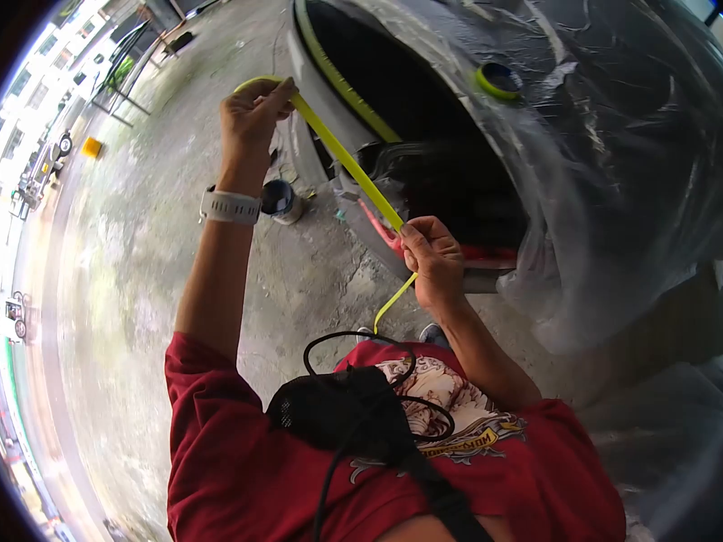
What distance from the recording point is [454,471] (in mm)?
191

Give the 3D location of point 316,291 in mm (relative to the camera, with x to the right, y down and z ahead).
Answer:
(-252, 112, 1536)

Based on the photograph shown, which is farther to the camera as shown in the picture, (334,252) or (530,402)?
(334,252)

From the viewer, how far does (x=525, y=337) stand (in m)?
1.37

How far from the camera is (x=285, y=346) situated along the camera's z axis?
1484mm

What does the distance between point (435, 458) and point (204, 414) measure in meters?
0.23

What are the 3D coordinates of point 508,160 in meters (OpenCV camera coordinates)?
(0.218, -0.172, 0.356)

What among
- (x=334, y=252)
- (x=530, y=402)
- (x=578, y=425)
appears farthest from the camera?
(x=334, y=252)

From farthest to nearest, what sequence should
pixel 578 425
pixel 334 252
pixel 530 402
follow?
pixel 334 252 > pixel 530 402 > pixel 578 425

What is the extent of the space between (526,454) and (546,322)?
31.86 inches

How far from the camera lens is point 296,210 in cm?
149.6

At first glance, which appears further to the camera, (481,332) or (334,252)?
(334,252)

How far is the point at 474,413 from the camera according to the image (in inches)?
11.18

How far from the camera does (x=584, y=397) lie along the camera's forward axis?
1057 millimetres

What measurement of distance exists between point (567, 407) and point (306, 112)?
51.7cm

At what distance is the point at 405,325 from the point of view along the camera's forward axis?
4.702 ft

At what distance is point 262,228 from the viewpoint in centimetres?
162.1

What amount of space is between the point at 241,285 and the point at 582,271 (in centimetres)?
77.1

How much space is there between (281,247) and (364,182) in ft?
4.38

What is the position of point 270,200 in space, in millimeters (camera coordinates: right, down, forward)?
(-493, -381, 1410)

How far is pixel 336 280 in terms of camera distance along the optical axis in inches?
59.70

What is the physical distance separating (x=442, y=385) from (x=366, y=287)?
1.16m
